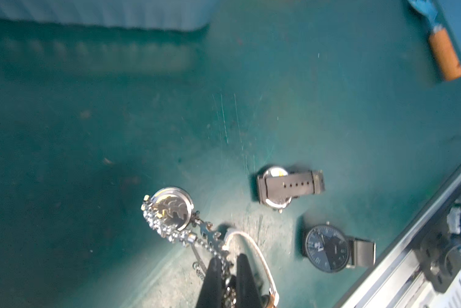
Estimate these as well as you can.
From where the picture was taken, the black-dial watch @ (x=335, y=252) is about 0.192m away.
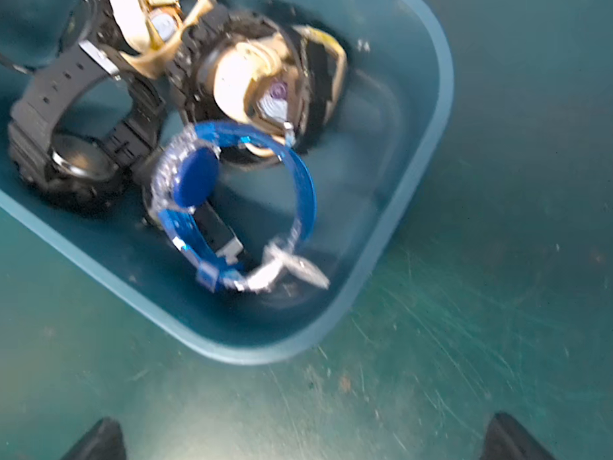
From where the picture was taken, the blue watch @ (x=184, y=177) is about 0.207m away.
